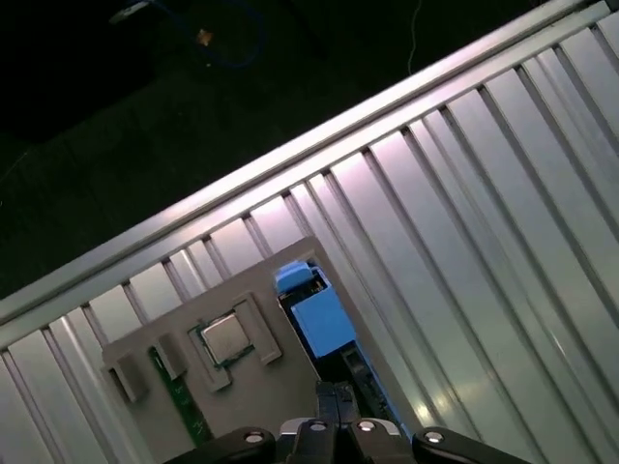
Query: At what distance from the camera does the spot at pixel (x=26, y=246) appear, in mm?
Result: 1106
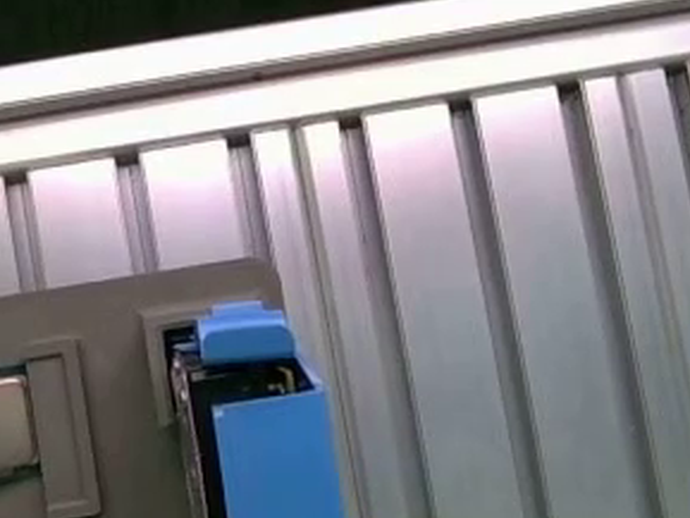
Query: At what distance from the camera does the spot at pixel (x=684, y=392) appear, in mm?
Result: 352
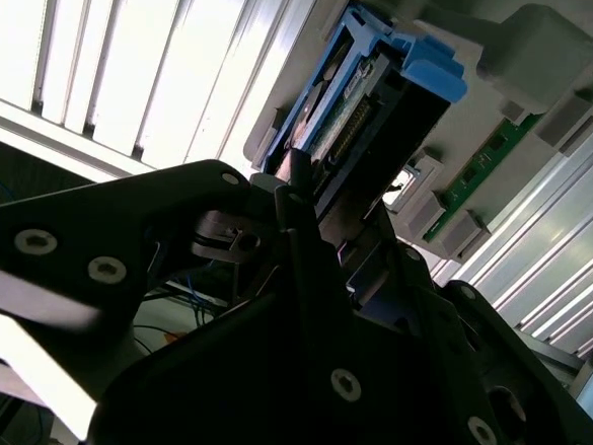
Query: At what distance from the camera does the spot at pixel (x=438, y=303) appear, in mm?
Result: 98
